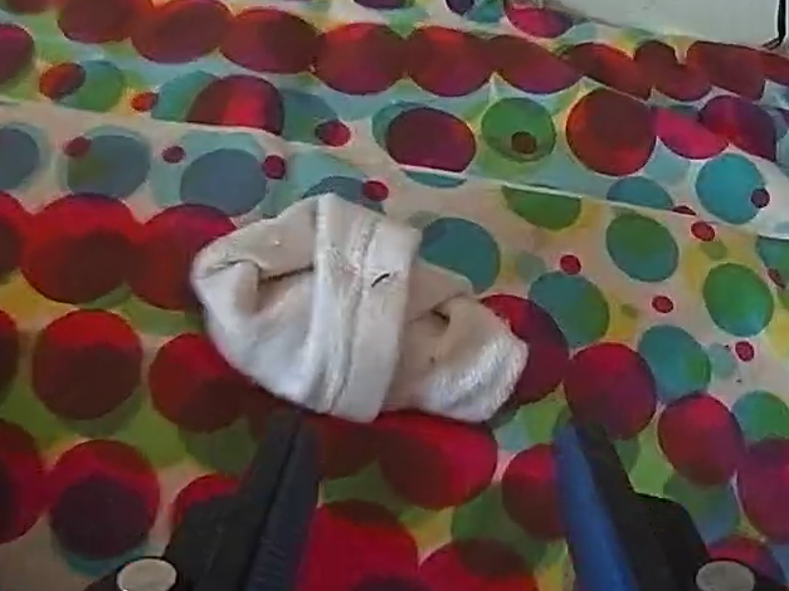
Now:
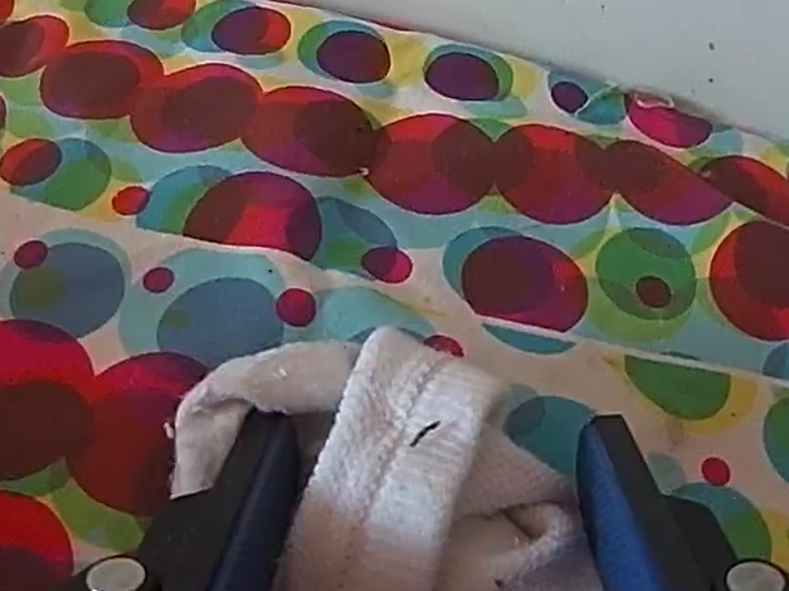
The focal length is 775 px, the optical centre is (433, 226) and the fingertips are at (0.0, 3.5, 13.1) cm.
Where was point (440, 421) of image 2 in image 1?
[388, 272]
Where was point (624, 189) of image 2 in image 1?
[502, 69]
